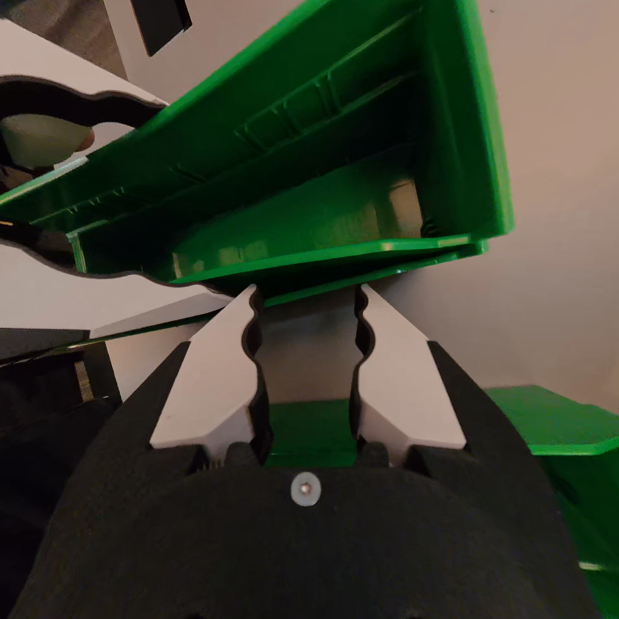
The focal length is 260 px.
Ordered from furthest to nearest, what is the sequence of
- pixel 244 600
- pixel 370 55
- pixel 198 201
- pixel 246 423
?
pixel 198 201
pixel 370 55
pixel 246 423
pixel 244 600

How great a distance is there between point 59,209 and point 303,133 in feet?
0.555

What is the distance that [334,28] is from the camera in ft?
0.329

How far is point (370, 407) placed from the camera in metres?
0.069

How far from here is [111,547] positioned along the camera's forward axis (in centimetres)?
4.2

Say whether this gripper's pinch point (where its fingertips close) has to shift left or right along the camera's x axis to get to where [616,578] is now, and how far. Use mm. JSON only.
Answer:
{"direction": "right", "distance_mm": 158}

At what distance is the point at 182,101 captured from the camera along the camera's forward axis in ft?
0.378

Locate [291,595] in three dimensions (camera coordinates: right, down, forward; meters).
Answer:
(-0.003, 0.042, 0.038)

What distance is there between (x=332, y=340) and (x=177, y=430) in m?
0.182

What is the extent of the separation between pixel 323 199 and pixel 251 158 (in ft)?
0.194

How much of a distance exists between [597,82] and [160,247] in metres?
0.359

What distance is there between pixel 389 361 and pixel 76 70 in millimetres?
155

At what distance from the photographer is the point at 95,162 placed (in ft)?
0.453

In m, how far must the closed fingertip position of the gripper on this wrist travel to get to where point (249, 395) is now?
0.091

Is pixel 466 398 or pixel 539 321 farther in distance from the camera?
pixel 539 321

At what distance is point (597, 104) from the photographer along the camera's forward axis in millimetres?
171

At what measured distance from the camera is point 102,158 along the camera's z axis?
0.448 feet

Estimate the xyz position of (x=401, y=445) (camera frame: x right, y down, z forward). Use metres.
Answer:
(0.023, 0.034, 0.064)

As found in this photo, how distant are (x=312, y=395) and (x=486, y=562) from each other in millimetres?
211

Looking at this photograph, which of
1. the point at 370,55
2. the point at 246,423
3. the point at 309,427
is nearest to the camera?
the point at 246,423

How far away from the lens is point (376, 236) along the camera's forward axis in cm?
18.6

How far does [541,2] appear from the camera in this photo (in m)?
0.178

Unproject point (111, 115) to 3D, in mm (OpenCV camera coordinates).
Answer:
(-86, -84, 112)

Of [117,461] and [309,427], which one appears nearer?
[117,461]

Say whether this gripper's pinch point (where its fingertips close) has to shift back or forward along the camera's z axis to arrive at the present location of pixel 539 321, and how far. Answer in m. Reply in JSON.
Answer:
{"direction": "forward", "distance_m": 0.035}

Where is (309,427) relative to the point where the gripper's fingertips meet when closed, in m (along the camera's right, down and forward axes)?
(-0.001, 0.095, 0.025)
